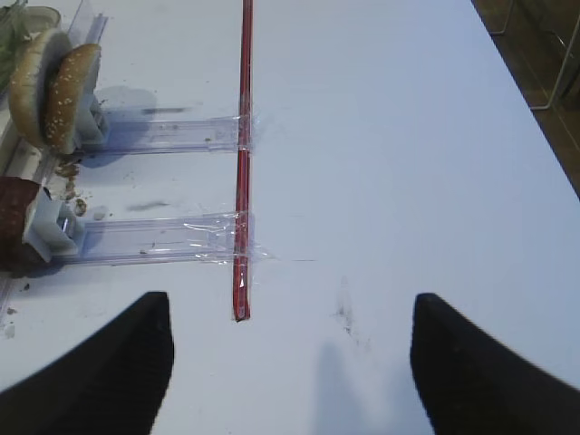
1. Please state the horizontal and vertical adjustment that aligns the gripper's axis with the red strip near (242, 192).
3.9 centimetres left, 4.9 centimetres down
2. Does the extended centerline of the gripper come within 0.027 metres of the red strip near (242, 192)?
no
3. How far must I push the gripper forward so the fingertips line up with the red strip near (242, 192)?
about 23.9 centimetres
